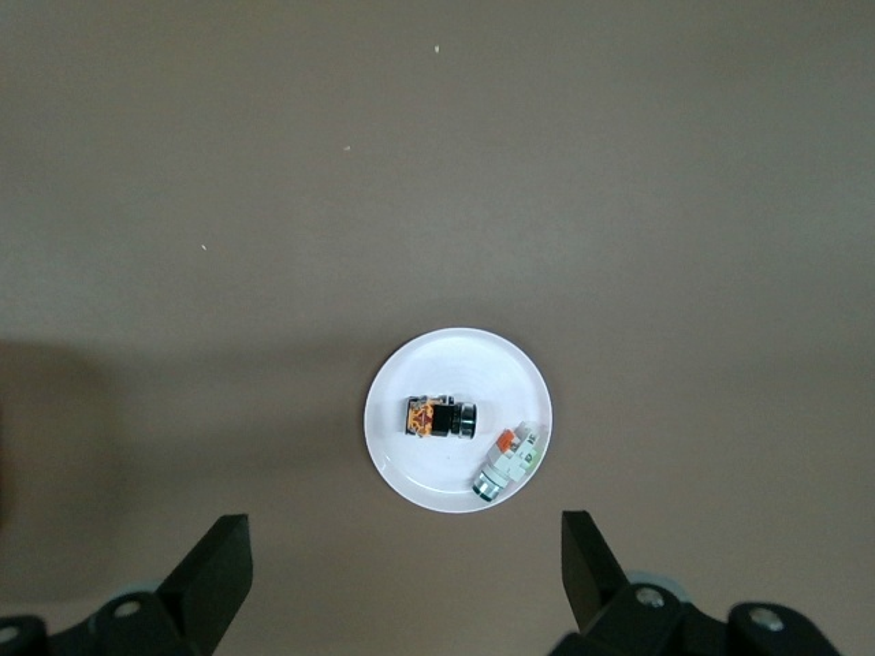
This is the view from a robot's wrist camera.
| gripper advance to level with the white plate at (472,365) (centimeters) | 36 |
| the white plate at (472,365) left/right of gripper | right |
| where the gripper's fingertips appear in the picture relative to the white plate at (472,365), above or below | below |
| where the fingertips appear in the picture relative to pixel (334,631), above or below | above |
